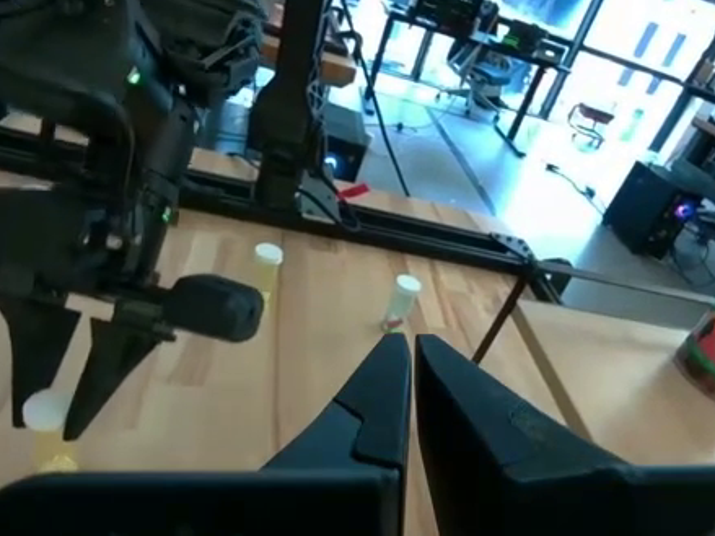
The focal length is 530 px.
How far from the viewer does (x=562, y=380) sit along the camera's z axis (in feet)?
1.048

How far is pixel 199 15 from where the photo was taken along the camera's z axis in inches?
12.45

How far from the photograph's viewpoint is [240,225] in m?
0.649

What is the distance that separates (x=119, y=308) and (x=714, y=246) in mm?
4229

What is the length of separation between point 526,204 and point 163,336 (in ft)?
11.308

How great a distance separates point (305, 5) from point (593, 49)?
453.0cm

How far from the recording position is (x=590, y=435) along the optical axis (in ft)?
0.940

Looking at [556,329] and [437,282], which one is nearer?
[556,329]

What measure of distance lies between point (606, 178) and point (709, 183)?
920 mm

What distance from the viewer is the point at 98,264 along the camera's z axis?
27.1 centimetres

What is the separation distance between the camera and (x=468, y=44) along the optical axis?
434.0cm

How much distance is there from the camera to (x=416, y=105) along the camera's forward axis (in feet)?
15.293

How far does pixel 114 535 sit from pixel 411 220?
2.377ft

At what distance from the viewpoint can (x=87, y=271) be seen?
268mm

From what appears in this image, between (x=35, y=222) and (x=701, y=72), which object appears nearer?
(x=35, y=222)

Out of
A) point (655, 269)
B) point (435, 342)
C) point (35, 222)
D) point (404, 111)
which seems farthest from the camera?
point (404, 111)

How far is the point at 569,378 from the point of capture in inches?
12.73

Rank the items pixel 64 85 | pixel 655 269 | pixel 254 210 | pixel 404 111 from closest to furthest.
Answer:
pixel 64 85
pixel 254 210
pixel 655 269
pixel 404 111

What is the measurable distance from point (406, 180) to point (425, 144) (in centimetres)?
81.9

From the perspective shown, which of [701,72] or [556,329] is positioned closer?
[556,329]

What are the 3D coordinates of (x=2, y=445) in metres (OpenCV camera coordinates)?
(-0.227, 0.114, 0.340)

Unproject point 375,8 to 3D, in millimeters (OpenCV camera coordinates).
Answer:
(143, -2008, 4103)

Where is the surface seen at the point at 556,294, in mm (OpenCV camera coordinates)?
(268, 35, 704)
